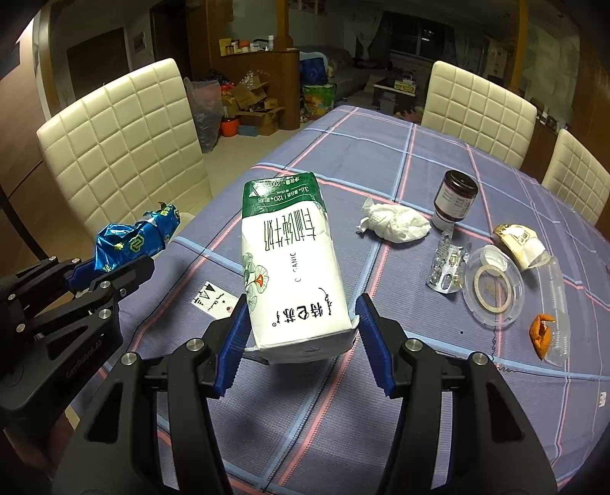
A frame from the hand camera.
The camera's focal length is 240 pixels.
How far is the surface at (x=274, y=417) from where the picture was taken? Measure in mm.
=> 130 mm.
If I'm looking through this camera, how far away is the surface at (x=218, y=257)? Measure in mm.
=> 223 mm.
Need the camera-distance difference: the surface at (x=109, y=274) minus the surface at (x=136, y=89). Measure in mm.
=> -239 mm.
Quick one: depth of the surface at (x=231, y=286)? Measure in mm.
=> 202 mm.
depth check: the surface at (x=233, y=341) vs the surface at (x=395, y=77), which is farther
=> The surface at (x=395, y=77).
